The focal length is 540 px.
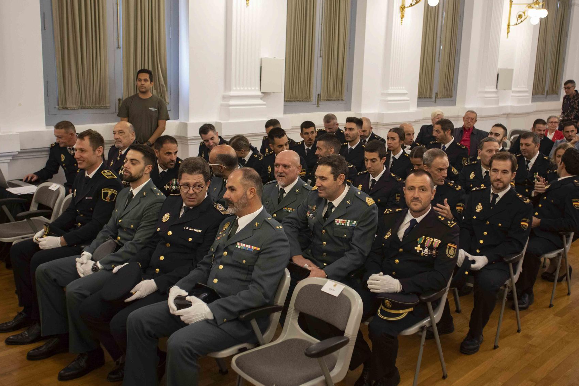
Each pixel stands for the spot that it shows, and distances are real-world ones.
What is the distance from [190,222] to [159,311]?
1.98 feet

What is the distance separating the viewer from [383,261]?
11.1 ft

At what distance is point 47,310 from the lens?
11.3ft

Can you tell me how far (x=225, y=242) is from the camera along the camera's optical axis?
9.78 ft

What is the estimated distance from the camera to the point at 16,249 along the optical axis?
151 inches

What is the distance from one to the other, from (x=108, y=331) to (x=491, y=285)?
8.00 feet

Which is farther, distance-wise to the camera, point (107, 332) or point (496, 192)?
point (496, 192)

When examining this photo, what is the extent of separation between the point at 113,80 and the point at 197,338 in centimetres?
428

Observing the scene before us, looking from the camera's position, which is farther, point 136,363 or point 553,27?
point 553,27

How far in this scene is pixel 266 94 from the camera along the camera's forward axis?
7180 millimetres

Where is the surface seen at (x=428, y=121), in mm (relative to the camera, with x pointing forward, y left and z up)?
(9824, -2548, 1311)

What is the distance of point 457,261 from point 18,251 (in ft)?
9.73

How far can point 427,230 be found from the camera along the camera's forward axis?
124 inches

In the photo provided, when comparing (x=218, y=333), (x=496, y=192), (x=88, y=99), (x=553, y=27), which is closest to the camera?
(x=218, y=333)

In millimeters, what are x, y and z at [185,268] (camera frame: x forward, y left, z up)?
(3217, 613, -447)

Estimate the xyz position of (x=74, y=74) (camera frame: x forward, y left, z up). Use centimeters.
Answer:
(579, 229, 126)

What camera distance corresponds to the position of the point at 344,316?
260 cm

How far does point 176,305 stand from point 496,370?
6.81ft

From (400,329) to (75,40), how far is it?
460 cm

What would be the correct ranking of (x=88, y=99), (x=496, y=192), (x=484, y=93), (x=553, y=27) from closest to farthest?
(x=496, y=192) < (x=88, y=99) < (x=484, y=93) < (x=553, y=27)

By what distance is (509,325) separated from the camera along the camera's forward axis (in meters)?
4.10

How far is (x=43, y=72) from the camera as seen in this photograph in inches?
220
